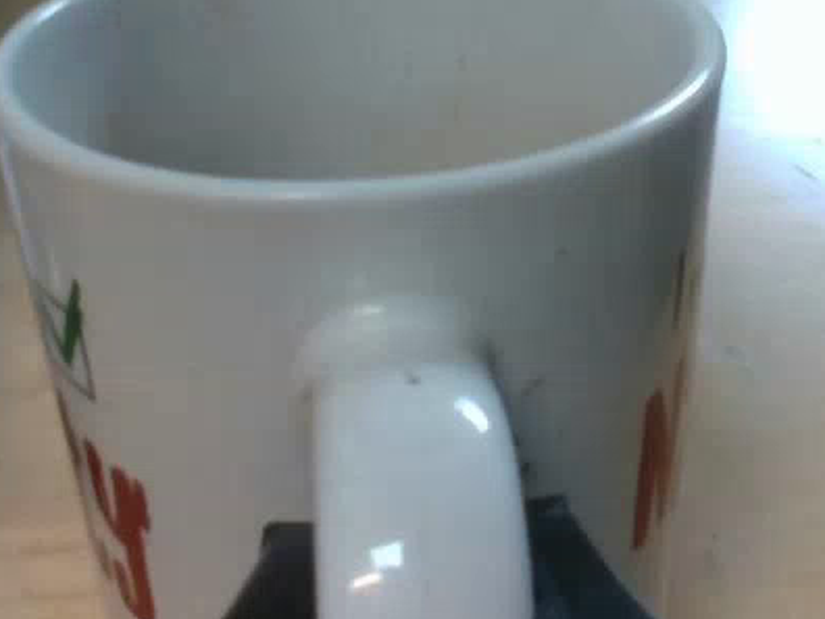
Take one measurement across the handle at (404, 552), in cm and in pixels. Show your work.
Physical size ~ 1.6 cm
Edges: (314, 557), (526, 547)
Size in the image = sqrt((526 - 314)**2 + (557 - 547)**2) = 212 px
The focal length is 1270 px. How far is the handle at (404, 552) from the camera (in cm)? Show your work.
Distance from the camera = focal length * physical size / size in the image = 1270 * 1.6 / 212 = 9.6 cm
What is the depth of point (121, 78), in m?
0.172
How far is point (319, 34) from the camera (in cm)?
18.5
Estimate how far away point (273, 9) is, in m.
0.182
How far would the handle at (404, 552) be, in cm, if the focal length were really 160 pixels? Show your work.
Distance from the camera = focal length * physical size / size in the image = 160 * 1.6 / 212 = 1.2 cm
